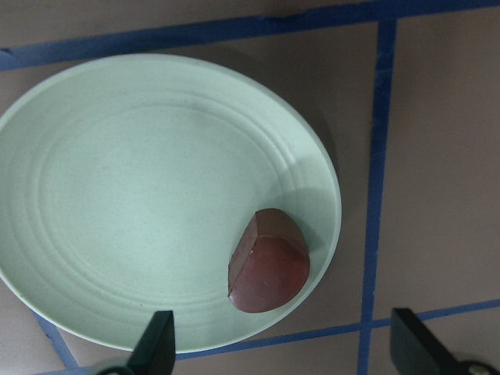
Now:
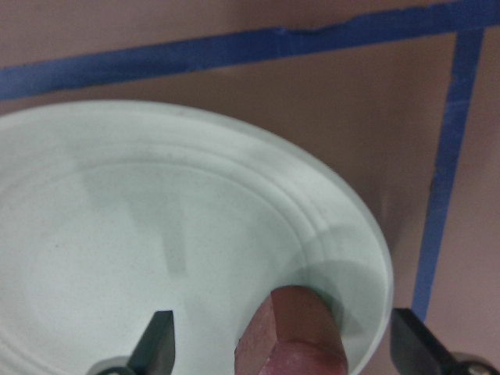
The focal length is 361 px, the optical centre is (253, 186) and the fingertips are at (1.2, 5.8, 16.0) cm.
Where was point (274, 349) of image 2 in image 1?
[255, 242]
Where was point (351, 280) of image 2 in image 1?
[314, 204]
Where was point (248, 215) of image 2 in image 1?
[239, 150]
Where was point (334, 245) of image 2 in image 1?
[301, 175]
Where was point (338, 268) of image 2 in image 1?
[304, 195]
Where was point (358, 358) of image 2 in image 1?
[321, 266]
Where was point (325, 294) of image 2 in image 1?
[296, 218]
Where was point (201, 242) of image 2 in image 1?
[205, 170]
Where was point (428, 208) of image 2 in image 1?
[371, 151]
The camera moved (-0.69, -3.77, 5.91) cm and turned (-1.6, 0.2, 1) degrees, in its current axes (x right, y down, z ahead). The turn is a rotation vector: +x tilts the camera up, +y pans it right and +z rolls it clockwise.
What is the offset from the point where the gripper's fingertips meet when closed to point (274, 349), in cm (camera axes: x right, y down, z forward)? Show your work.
Match in image 1: (255, 242)
Lens distortion: small
Corrected for the turn = (255, 242) rotated by (1.6, -0.2, -1) degrees = (255, 232)
Shift in y = 232 - 349 = -117 px
Pixels from centre = 232 - 186 = 46 px
Depth = (focal length * move down - pixels from centre * move ahead) / shift = (361 * (-3.77) - 46 * 5.91) / (-117) = (-1360.97 - 271.86) / (-117) = -1632.83 / (-117) = 14.0 cm
Right of the camera = (x - centre x) * depth / focal length = (274 - 253) * 14.0 / 361 = 0.8 cm
Down from the camera = (y - centre y) * depth / focal length = (349 - 186) * 14.0 / 361 = 6.3 cm
Offset = (right, down, depth) - fingertips = (0.8, 6.3, 14.0) - (1.2, 5.8, 16.0) = (-0.4, 0.5, -2.0) cm
Is that point where the fingertips would close? yes
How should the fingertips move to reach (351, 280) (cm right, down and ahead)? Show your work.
Match in image 1: (314, 204)
Lens distortion: small
Corrected for the turn = (314, 204) rotated by (1.6, -0.2, -1) degrees = (313, 193)
Shift in y = 193 - 280 = -87 px
Pixels from centre = 193 - 186 = 7 px
Depth = (focal length * move down - pixels from centre * move ahead) / shift = (361 * (-3.77) - 7 * 5.91) / (-87) = (-1360.97 - 41.37) / (-87) = -1402.34 / (-87) = 16.1 cm
Right of the camera = (x - centre x) * depth / focal length = (351 - 253) * 16.1 / 361 = 4.4 cm
Down from the camera = (y - centre y) * depth / focal length = (280 - 186) * 16.1 / 361 = 4.2 cm
Offset = (right, down, depth) - fingertips = (4.4, 4.2, 16.1) - (1.2, 5.8, 16.0) = (3.2, -1.6, 0.1) cm
Is that point where the fingertips would close? maybe
